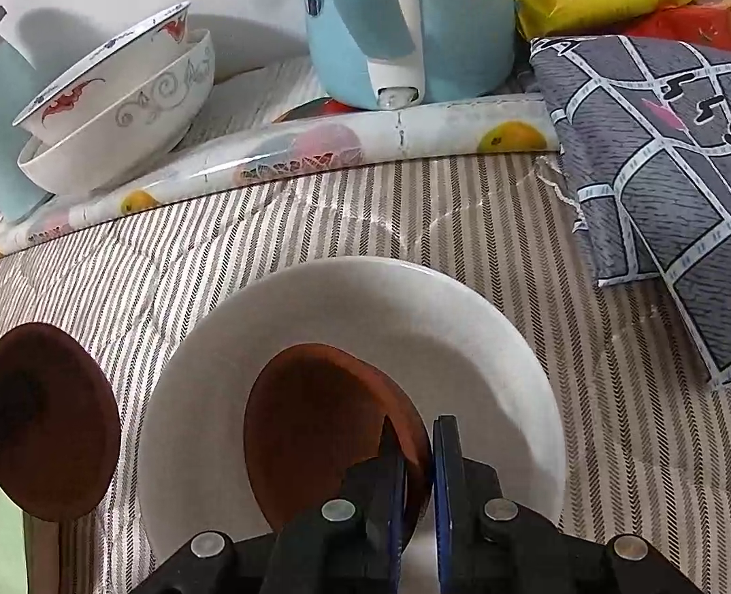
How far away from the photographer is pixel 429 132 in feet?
0.698

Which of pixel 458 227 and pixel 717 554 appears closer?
pixel 717 554

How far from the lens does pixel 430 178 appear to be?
226 mm

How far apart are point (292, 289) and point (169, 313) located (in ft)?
0.397

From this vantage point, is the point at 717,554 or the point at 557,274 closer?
the point at 717,554

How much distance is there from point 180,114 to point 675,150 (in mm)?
302

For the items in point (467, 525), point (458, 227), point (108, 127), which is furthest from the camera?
point (108, 127)

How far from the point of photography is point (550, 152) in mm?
219

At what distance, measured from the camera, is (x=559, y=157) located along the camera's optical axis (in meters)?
0.217

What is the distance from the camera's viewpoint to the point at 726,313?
0.102m

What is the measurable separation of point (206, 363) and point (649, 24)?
329 millimetres

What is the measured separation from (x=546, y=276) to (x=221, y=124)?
0.915 feet

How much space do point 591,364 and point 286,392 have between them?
0.121m

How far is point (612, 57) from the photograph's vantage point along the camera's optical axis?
0.154 metres

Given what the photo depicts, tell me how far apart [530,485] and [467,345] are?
4.4 centimetres

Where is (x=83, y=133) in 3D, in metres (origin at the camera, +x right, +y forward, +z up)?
(-0.191, 0.217, 0.109)

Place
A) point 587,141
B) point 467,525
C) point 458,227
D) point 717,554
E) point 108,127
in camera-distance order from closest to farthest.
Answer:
1. point 467,525
2. point 717,554
3. point 587,141
4. point 458,227
5. point 108,127

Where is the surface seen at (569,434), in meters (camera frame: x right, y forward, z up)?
(0.078, 0.141, -0.053)

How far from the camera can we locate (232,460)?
13.2 cm

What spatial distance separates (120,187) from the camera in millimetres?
266

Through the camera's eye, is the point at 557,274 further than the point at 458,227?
No

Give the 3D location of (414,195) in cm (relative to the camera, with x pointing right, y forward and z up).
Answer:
(2.6, 22.1, 5.5)

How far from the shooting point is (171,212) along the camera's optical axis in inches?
10.46
